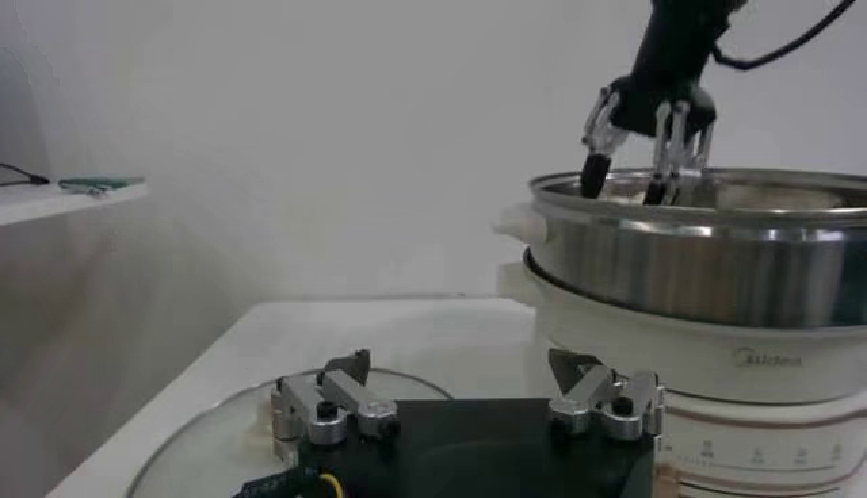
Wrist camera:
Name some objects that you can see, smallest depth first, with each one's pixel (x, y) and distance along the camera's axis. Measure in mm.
- stainless steel steamer pot: [775, 249]; 258 mm
- white electric cooker: [749, 306]; 270 mm

